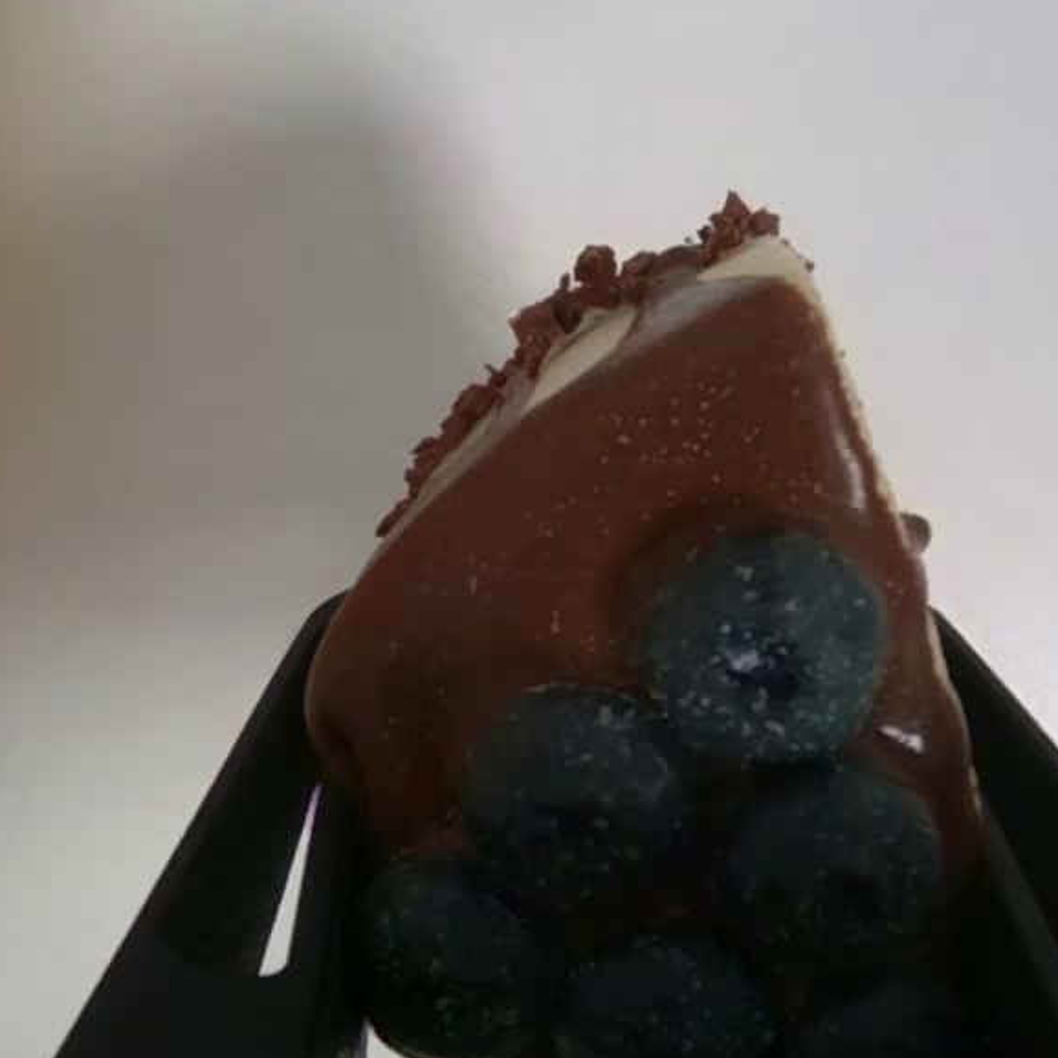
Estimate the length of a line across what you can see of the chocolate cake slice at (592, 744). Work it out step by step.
Real span ≈ 5.1 cm
Endpoints: (349, 791), (943, 677)
Span in the image = √((943 − 349)² + (791 − 677)²) = 605 px
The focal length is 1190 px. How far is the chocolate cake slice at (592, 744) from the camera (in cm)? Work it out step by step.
Depth = focal length × real span ÷ span in the image = 1190 × 5.1 ÷ 605 = 10.0 cm
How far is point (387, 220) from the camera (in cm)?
19.0
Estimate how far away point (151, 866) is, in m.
0.215
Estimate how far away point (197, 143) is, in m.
0.189
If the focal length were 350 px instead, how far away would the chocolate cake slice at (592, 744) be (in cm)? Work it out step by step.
Depth = focal length × real span ÷ span in the image = 350 × 5.1 ÷ 605 = 3.0 cm
